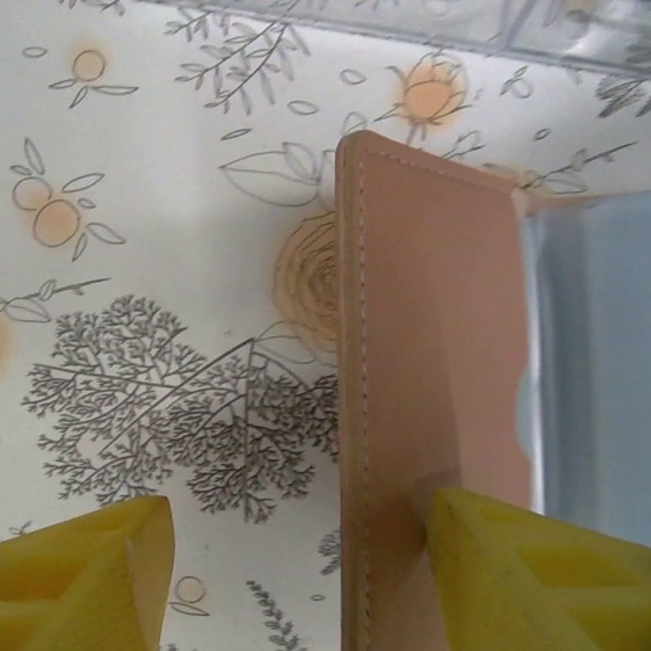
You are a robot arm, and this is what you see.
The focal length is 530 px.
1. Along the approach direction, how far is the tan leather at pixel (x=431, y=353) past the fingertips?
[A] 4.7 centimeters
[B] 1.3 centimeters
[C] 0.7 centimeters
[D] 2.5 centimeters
D
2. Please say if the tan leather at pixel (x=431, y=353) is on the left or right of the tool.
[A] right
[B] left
A
